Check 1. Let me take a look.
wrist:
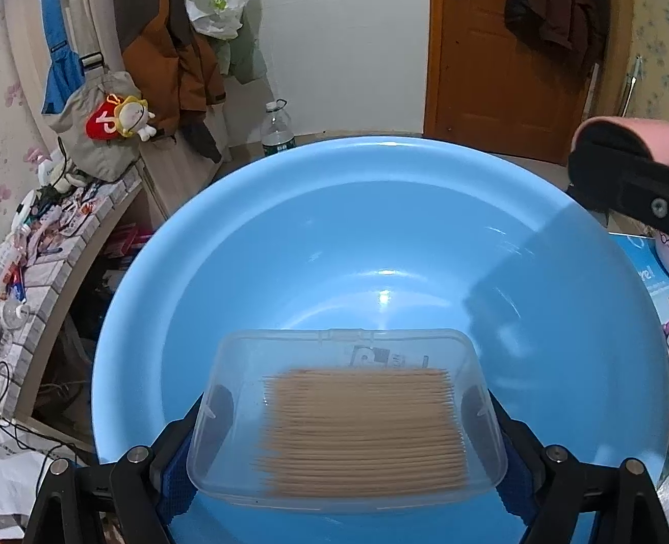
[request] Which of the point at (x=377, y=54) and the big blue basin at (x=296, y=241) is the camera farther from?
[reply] The more distant is the point at (x=377, y=54).
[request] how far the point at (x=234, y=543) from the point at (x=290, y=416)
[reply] Roughly 2.4 inches.
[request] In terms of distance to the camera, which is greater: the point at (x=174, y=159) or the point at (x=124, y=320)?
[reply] That's the point at (x=174, y=159).
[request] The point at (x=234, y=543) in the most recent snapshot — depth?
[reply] It's roughly 3.0 inches from the lens.
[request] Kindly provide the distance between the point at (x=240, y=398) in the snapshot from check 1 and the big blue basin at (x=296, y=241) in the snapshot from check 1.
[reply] Somewhere around 4.7 inches.
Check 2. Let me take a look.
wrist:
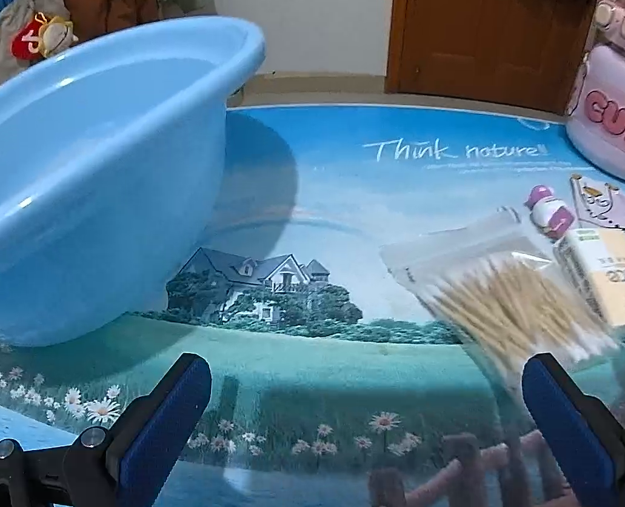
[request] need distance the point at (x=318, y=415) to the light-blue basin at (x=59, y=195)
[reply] About 4.4 inches.
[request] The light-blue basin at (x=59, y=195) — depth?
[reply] I'd say 3.0 inches.
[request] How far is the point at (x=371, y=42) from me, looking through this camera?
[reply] Looks like 53.5 inches.
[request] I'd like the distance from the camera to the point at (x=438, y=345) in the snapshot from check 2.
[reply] 5.7 inches from the camera.
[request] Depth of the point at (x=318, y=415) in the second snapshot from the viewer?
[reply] Maybe 5.1 inches.
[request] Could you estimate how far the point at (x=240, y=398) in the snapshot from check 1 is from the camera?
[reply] Maybe 3.5 inches.
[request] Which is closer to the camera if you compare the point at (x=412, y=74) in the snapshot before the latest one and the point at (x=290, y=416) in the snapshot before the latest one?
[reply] The point at (x=290, y=416) in the snapshot before the latest one, by the look of it.
